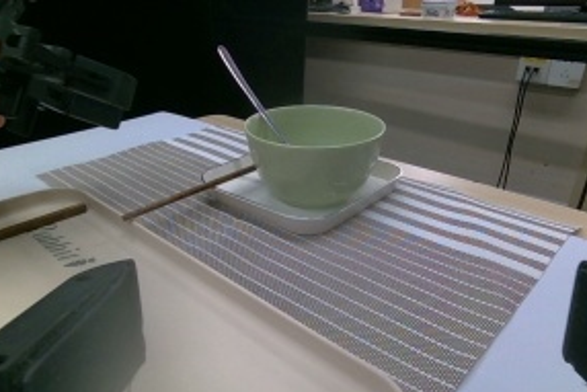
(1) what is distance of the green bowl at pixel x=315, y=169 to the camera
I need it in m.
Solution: around 0.34 m
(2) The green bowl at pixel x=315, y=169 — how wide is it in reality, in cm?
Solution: around 10 cm
